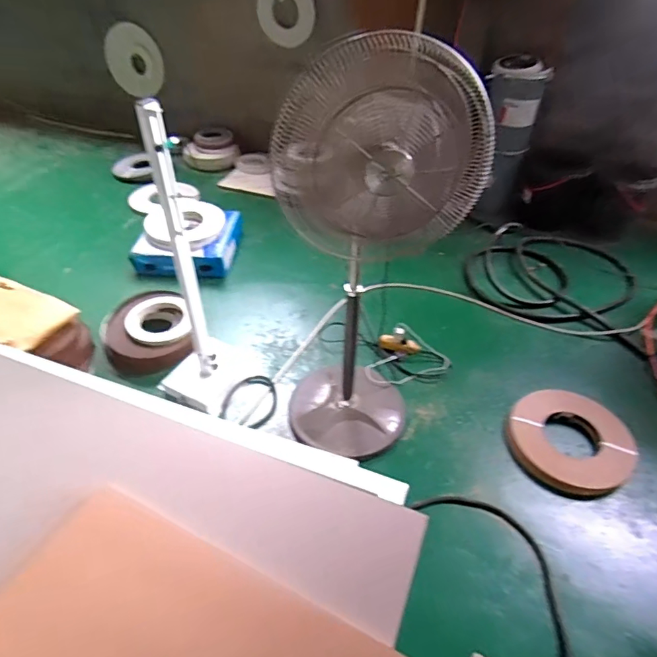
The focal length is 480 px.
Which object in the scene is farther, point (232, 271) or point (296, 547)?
point (232, 271)

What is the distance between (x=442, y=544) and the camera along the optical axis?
4.875 ft

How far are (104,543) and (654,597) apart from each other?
1521 millimetres

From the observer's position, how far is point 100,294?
2.272 m

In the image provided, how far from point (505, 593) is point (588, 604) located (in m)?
0.226

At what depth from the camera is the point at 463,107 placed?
1.055 metres

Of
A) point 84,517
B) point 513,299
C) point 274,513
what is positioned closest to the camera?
point 84,517

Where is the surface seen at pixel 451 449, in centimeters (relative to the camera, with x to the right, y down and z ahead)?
(43.0, 42.6, 169.5)

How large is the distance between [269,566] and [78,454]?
1.235 feet

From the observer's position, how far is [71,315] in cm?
189.6

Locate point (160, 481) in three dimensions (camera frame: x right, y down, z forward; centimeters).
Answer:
(-28.7, 26.1, 82.3)

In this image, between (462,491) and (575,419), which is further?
(575,419)

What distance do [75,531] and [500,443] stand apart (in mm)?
1413

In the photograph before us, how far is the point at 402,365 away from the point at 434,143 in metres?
1.082

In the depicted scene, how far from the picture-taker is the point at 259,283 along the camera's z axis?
94.77 inches

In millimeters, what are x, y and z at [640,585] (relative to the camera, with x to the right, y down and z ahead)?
(919, 759, 1424)

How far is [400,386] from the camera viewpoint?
1.952 m

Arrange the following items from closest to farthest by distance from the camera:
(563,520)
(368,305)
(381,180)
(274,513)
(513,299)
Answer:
(274,513)
(381,180)
(563,520)
(368,305)
(513,299)

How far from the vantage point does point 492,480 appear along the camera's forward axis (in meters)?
1.628

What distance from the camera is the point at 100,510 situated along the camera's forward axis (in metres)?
0.775

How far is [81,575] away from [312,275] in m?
1.935

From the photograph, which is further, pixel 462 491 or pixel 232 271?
pixel 232 271

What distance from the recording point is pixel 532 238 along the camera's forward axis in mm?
2534
